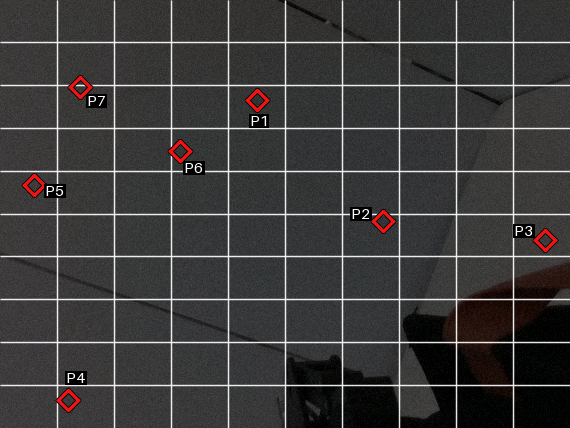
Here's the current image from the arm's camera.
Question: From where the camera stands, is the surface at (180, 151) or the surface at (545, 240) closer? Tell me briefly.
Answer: It's the surface at (545, 240).

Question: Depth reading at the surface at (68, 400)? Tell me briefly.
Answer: I'd estimate 63.4 centimeters.

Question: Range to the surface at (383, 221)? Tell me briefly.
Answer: The camera is 69.4 centimeters from the surface at (383, 221).

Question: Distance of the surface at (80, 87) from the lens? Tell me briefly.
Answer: I'd estimate 63.9 centimeters.

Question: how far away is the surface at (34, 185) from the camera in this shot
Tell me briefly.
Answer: Close to 63.1 centimeters.

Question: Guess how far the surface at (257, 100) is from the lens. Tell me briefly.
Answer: That's 67.0 centimeters.

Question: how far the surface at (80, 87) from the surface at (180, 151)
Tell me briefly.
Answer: Best guess: 13.5 centimeters.

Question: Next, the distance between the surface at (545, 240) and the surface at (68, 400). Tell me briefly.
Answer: About 54.8 centimeters.

